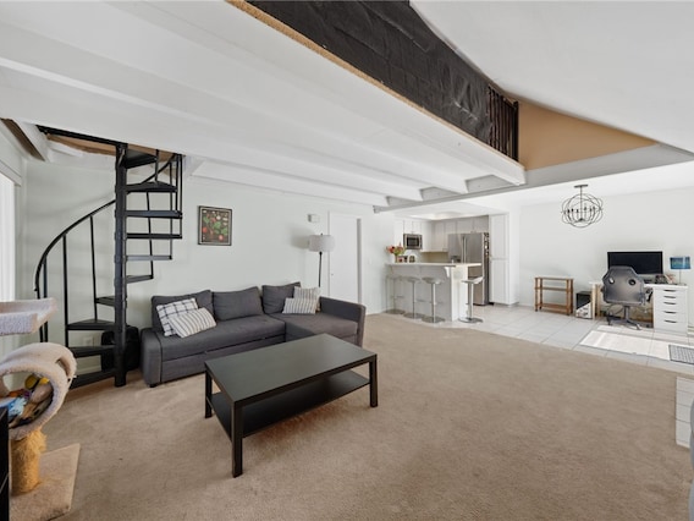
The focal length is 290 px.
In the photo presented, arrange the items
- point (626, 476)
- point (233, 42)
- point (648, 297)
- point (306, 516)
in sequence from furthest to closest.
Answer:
point (648, 297) → point (626, 476) → point (306, 516) → point (233, 42)

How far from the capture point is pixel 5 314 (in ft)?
3.93

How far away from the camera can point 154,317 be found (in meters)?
3.31

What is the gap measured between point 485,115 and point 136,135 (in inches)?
122

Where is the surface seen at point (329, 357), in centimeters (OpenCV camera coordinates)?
(-15, 80, 240)

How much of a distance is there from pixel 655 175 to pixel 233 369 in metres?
5.81

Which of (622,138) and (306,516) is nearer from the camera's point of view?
(306,516)

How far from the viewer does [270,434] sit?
2067 millimetres

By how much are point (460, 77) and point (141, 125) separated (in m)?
2.60

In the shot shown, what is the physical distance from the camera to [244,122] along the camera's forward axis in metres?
2.13

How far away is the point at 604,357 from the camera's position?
3.53 meters

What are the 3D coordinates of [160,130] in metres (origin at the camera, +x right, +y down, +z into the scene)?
(-1.52, -1.06, 2.35)

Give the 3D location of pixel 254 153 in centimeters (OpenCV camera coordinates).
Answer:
(-98, -113, 304)

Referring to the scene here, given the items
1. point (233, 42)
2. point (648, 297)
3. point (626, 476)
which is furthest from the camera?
point (648, 297)

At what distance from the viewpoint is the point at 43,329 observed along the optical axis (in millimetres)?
2832

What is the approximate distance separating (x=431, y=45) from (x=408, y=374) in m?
2.91

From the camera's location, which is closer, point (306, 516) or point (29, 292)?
point (306, 516)

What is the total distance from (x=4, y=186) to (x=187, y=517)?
303 centimetres

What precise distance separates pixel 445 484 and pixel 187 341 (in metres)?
2.57

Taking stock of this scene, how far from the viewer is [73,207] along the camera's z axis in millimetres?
3118

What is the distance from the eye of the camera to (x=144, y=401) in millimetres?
2510

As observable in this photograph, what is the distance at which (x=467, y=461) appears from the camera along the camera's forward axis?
1800mm

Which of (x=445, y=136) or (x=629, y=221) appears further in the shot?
(x=629, y=221)
